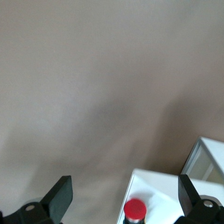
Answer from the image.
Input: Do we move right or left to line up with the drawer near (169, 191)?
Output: Right, that's it.
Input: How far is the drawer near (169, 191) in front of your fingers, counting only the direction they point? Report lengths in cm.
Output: Roughly 10.0 cm ahead of the tips.
